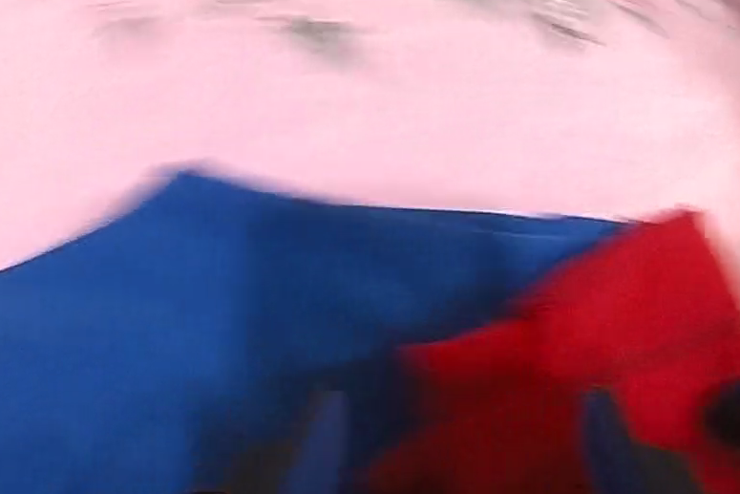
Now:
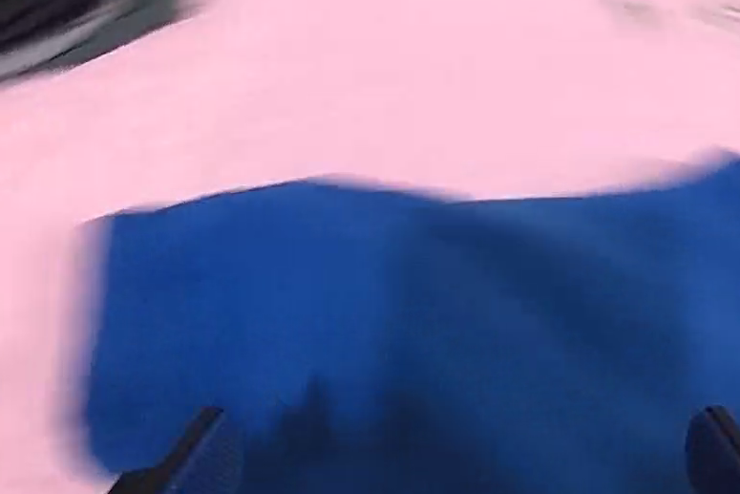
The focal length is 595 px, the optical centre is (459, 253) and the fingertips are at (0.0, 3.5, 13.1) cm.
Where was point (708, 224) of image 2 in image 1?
[144, 255]
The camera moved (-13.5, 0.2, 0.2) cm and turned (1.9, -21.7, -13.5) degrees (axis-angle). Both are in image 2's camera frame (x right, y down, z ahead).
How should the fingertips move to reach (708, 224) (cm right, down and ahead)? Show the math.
In image 1: (144, 255)
Lens distortion: too large to triangulate
Depth ≈ 22.8 cm
Right of the camera ≈ 10.2 cm
Down from the camera ≈ -1.2 cm
Offset = (right, down, depth) − fingertips = (10.2, -1.2, 22.8) − (0.0, 3.5, 13.1) = (10.2, -4.7, 9.7) cm
Between the fingers? no
